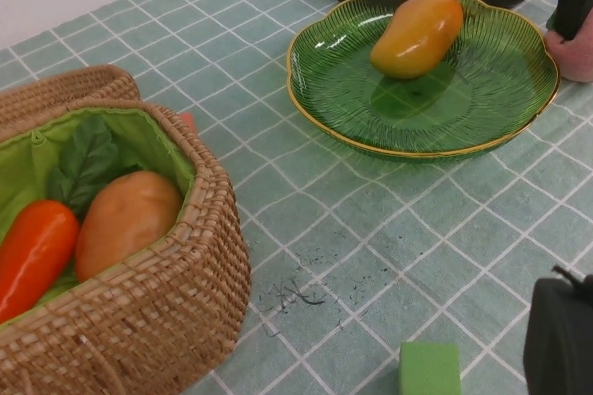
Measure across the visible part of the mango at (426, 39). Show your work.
Real size ≈ 5.9 cm
Edge pixels: (391, 19), (447, 52)
Size in the image = sqrt((447 - 391)^2 + (52 - 19)^2) = 65 px
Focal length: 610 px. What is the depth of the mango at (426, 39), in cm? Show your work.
Distance from the camera = focal length * real size / size in the image = 610 * 5.9 / 65 = 55.4 cm
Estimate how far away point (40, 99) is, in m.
0.53
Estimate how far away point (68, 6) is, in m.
0.66
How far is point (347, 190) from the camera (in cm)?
47.1
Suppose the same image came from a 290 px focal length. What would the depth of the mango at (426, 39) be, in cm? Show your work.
Distance from the camera = focal length * real size / size in the image = 290 * 5.9 / 65 = 26.3 cm
